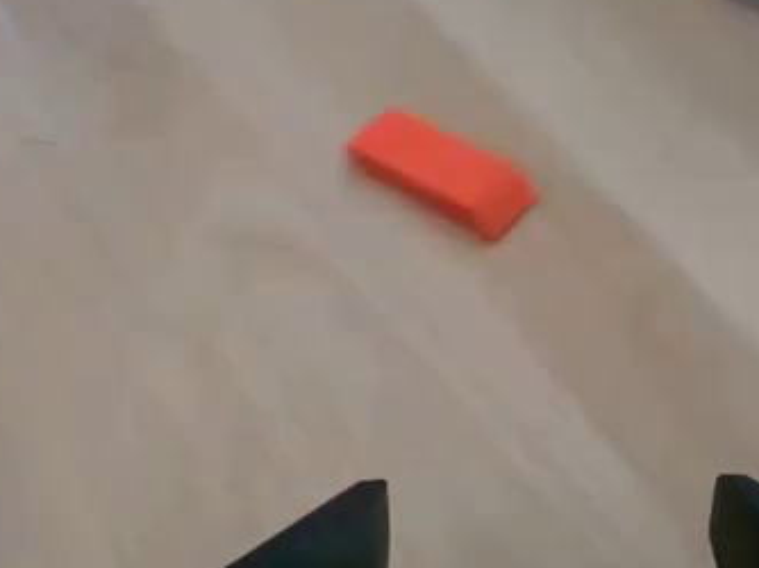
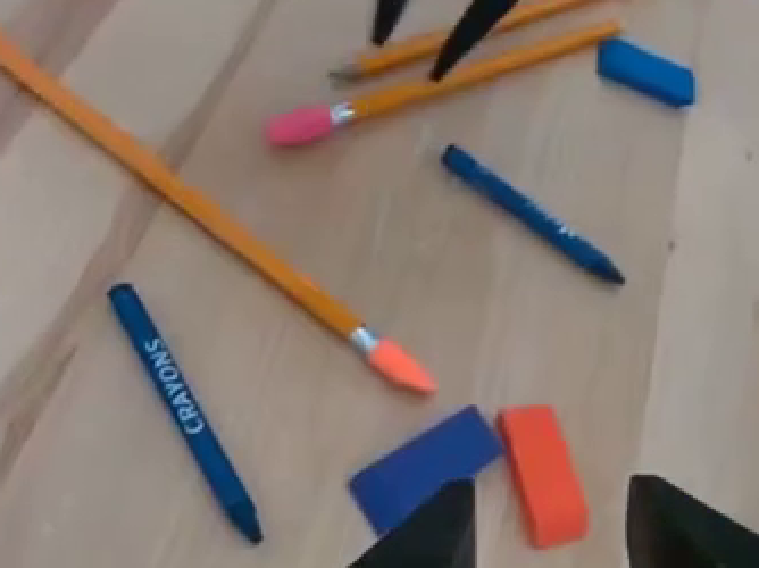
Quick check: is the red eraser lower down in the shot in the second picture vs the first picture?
yes
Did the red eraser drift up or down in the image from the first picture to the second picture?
down
